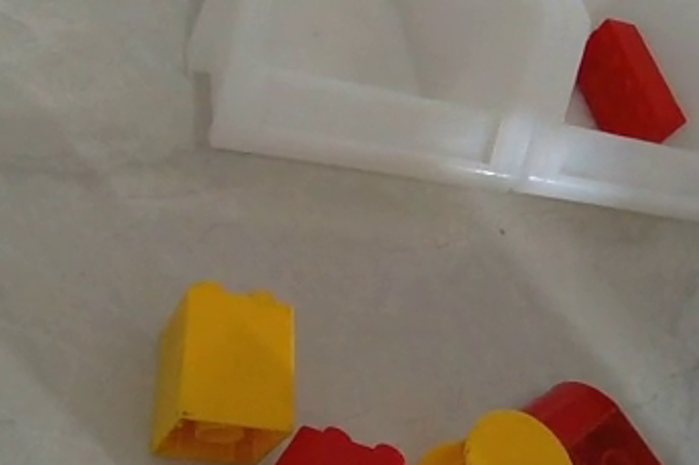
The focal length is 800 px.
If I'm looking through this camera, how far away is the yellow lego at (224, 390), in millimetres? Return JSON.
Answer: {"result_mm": 209}
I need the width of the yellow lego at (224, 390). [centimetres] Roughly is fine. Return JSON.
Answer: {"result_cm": 4}
